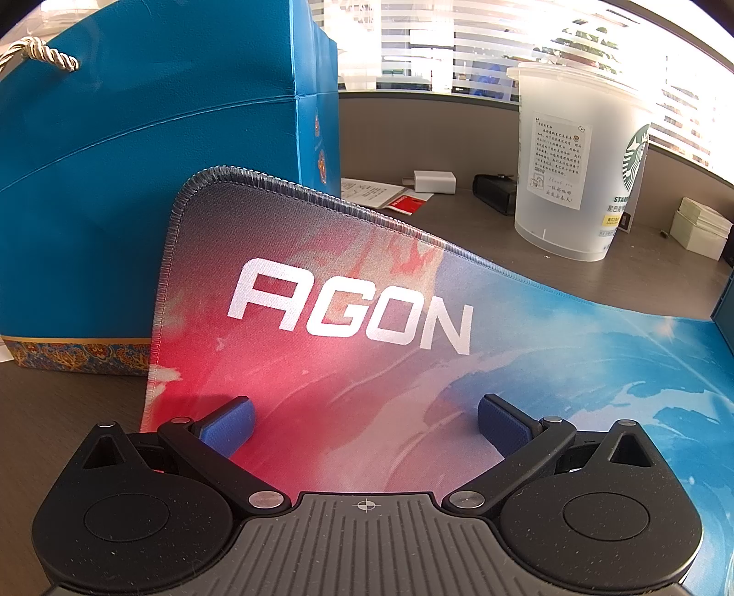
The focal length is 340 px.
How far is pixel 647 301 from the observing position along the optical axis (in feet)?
0.773

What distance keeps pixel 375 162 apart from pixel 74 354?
1.442 ft

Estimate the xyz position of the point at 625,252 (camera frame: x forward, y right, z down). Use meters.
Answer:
(0.314, 0.308, -0.069)

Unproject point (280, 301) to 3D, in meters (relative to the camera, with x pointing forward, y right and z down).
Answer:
(0.138, -0.035, -0.004)

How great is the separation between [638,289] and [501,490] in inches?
12.21

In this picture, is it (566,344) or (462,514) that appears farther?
(566,344)

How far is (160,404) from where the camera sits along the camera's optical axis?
5.64 inches

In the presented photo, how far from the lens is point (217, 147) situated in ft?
0.342

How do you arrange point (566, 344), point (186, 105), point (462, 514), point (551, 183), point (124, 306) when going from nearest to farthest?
point (462, 514) < point (186, 105) < point (124, 306) < point (566, 344) < point (551, 183)

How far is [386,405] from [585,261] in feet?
0.871

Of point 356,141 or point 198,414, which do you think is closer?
point 198,414

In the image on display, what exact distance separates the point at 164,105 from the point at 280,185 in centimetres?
5.7

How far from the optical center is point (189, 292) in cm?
12.4

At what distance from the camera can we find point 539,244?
1.014 feet

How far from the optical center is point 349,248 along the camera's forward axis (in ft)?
0.457

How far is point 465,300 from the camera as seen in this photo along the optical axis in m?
0.190

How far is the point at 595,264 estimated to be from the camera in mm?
287
